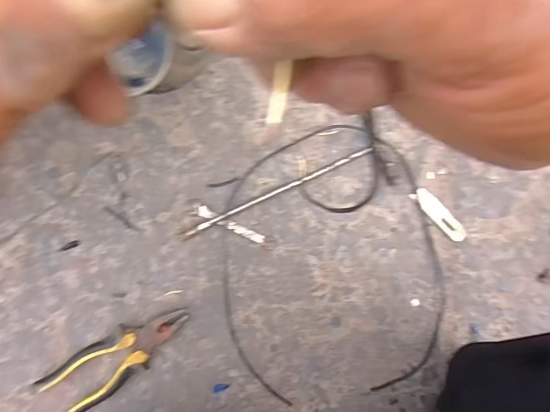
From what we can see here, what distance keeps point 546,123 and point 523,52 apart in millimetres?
17

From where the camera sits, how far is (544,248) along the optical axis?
53.6 cm

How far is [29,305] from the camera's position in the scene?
504 mm

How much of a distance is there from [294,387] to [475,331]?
236 mm

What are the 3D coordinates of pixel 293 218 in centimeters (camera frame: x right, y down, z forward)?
(2.3, 1.6, 52.4)

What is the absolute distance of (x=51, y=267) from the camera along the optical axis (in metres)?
0.507

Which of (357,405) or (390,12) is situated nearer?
(390,12)

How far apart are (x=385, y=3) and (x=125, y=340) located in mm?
494

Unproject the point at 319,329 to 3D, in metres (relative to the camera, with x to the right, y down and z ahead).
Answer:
(0.054, 0.152, 0.514)

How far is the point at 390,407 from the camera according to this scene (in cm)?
51.2

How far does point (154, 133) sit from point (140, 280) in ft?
0.606

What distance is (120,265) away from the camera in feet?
1.683

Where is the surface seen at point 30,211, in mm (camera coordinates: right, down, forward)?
(-300, 7, 515)

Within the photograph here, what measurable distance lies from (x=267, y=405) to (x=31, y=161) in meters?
0.416

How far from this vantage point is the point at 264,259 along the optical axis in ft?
1.698

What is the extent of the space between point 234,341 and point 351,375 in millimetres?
148

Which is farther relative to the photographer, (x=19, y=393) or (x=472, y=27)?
(x=19, y=393)

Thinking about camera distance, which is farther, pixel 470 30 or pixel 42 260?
pixel 42 260

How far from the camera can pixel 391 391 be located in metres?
0.509

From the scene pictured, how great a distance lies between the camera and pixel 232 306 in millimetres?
510

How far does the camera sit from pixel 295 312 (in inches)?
20.27
